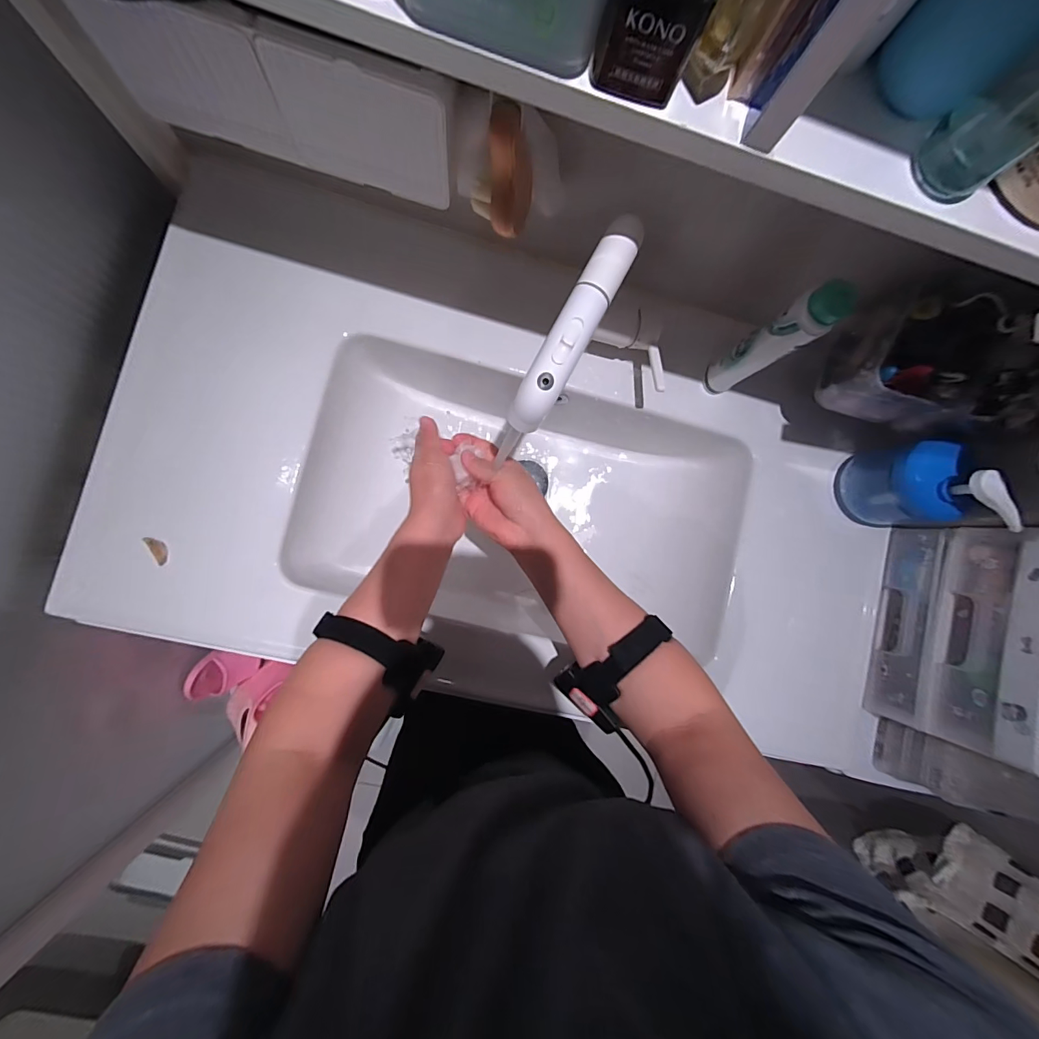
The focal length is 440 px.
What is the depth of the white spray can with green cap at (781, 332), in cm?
44.7
